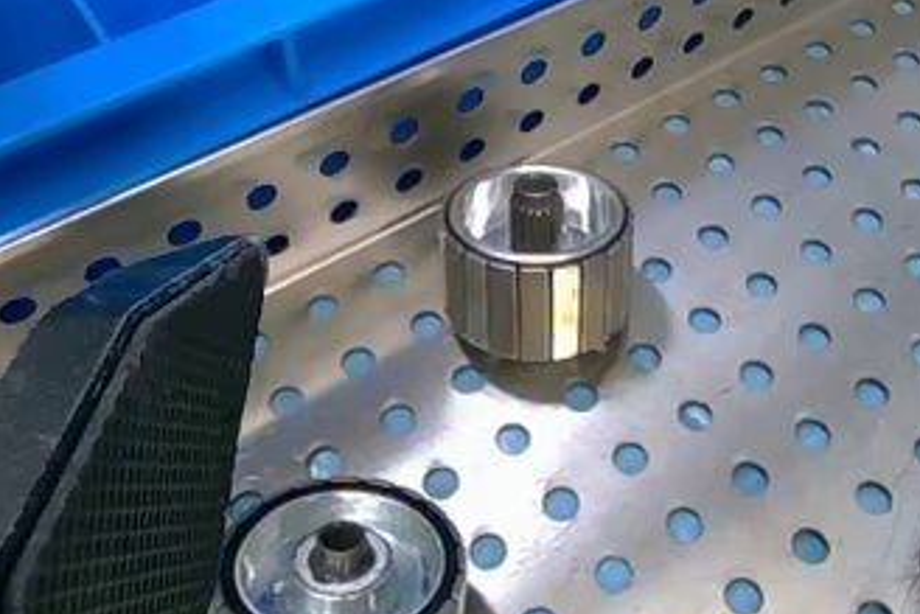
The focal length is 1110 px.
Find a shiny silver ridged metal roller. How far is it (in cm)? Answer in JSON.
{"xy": [537, 236], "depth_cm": 19.8}
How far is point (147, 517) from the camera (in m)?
0.073
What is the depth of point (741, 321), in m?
0.220
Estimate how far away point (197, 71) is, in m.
0.180
